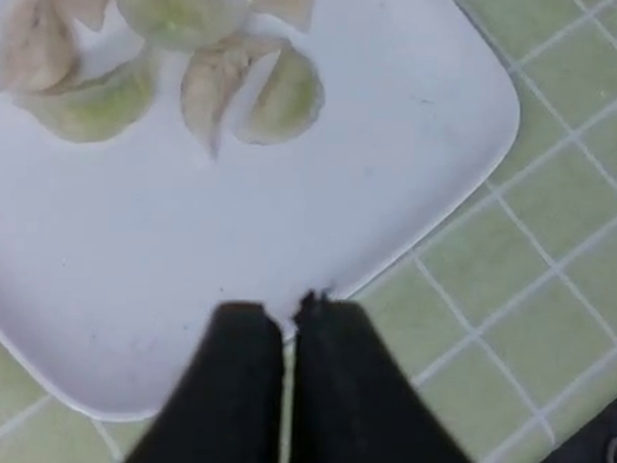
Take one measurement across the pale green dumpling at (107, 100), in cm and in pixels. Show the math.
Actual size ~ 4.8 cm
Endpoints: (45, 125), (155, 82)
Size in the image = sqrt((155 - 45)**2 + (125 - 82)**2) = 118 px
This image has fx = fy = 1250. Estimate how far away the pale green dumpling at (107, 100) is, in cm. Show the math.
Distance = focal length * actual size / size in the image = 1250 * 4.8 / 118 = 50.8 cm
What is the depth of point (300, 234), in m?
0.501
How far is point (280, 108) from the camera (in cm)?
51.7
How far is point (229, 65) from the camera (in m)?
0.517
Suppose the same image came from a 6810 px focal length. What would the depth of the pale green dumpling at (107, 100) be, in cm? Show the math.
Distance = focal length * actual size / size in the image = 6810 * 4.8 / 118 = 277.0 cm
